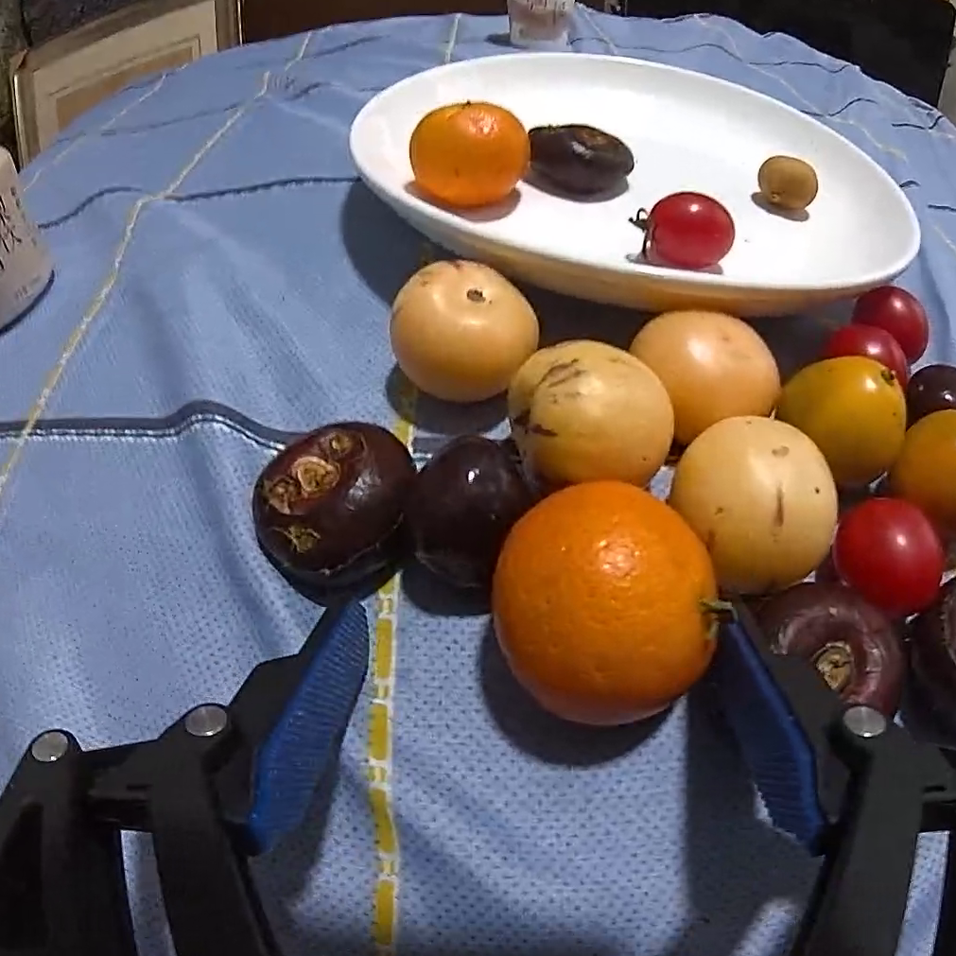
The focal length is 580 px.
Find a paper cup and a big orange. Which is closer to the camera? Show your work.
Paper cup: pixel (541, 16), depth ≈ 40.8 cm
Big orange: pixel (605, 602), depth ≈ 9.1 cm
Compare the depths: 9.1 < 40.8
Closer to the camera: big orange
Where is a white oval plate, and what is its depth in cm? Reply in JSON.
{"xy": [827, 281], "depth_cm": 15.3}
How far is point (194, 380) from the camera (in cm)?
16.2
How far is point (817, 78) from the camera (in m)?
0.455
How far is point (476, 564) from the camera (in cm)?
11.8
